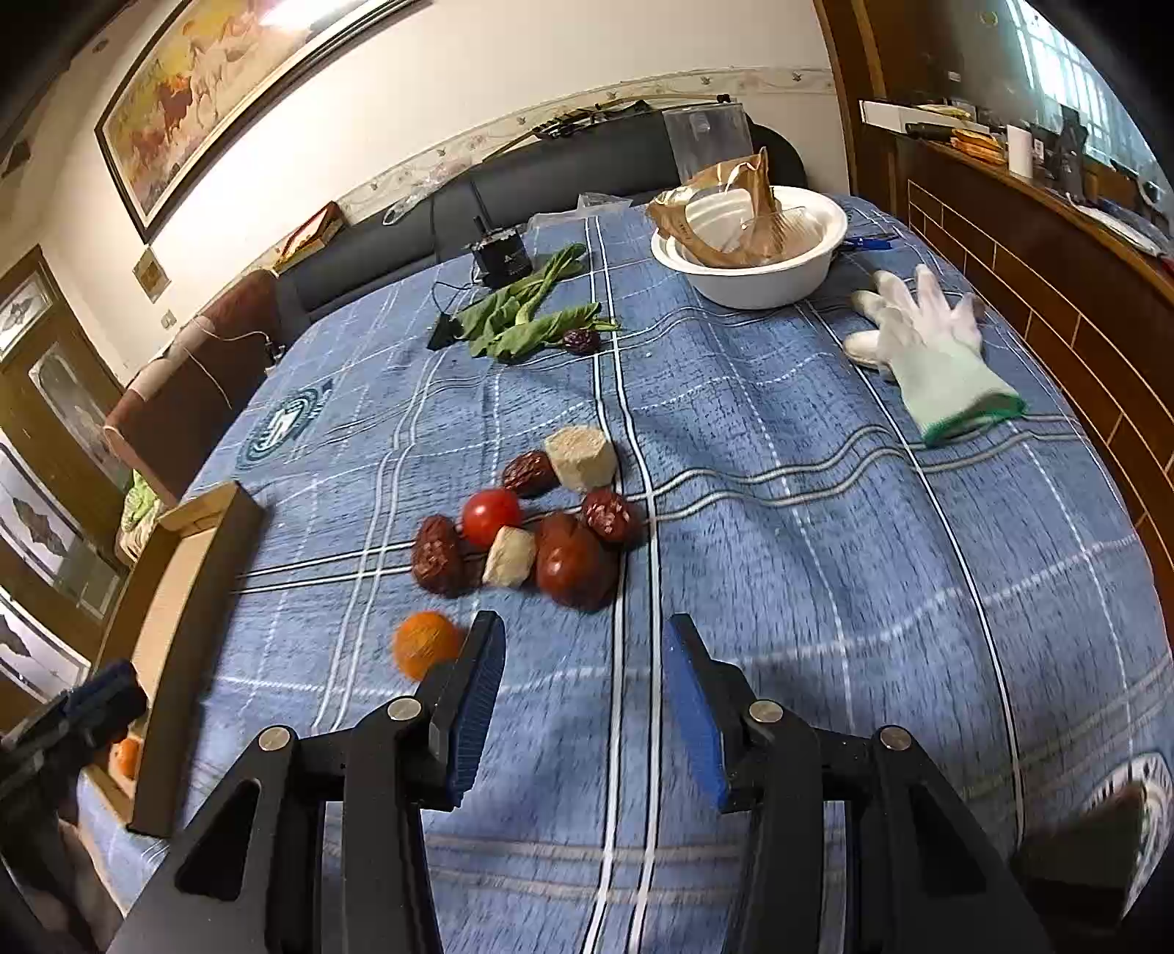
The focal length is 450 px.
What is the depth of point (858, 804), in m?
0.06
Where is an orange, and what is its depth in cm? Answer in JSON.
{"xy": [425, 641], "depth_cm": 17.1}
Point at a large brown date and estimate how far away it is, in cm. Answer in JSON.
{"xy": [438, 568], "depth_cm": 19.8}
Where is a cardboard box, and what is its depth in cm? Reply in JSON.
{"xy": [221, 538], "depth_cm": 27.2}
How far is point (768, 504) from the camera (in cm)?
18.7
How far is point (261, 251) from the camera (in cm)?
137.2
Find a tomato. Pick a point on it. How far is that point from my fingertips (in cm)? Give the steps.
Where the fingertips would meet: pixel (583, 630), depth: about 12.9 cm
Tomato: pixel (495, 508), depth: about 20.6 cm
Forward = object depth - fingertip depth = 20.6 - 12.9 = 7.7 cm
Right of the fingertips: about -4.0 cm
Down from the fingertips: about -3.6 cm
Straight-line distance = sqrt(forward^2 + right^2 + down^2) = sqrt(7.7^2 + (-4.0)^2 + (-3.6)^2) = 9.4 cm
